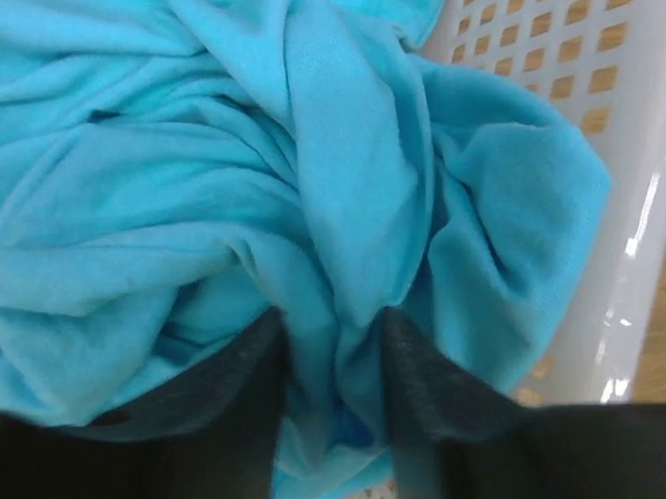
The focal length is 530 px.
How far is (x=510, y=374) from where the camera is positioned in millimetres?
122

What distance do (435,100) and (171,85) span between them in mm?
75

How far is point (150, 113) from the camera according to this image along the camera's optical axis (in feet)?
0.497

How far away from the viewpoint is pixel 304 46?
134mm

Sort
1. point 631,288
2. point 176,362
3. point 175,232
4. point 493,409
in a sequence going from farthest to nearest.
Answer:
point 176,362
point 175,232
point 631,288
point 493,409

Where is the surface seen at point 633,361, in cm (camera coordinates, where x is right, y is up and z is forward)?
(6.9, -2.6, 11.7)

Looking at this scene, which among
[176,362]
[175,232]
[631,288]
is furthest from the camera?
[176,362]

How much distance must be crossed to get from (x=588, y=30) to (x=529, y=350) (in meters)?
0.082

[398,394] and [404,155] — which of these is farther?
[404,155]

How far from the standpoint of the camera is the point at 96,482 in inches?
1.25

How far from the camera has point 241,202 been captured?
143mm

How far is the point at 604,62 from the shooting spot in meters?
0.124

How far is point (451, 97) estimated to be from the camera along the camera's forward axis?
0.482 feet

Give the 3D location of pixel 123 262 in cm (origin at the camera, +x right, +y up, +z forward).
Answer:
(-5.3, -0.3, 13.4)

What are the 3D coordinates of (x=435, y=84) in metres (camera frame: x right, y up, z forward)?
(0.029, 0.047, 0.150)

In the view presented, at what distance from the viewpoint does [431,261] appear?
135 mm

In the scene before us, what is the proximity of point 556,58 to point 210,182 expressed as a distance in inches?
3.90

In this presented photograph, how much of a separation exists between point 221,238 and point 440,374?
69 millimetres

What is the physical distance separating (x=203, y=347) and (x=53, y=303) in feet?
0.158

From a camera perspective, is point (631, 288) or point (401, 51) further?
point (401, 51)

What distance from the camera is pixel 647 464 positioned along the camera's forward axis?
3.1cm

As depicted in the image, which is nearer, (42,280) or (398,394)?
(398,394)
